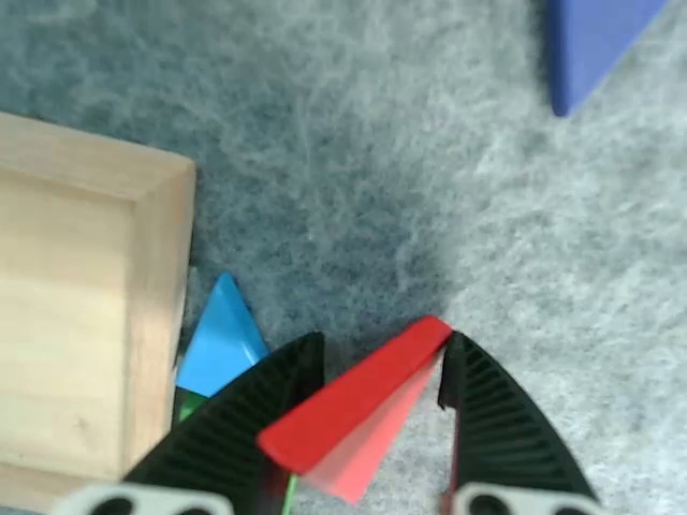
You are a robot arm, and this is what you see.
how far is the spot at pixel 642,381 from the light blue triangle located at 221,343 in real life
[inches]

4.4 inches

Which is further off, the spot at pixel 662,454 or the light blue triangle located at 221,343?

the spot at pixel 662,454

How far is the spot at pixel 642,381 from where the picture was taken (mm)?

133 millimetres

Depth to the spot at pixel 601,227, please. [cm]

11.4 centimetres

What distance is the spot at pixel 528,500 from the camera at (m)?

0.071 metres

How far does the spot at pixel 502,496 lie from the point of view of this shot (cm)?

7.2 centimetres

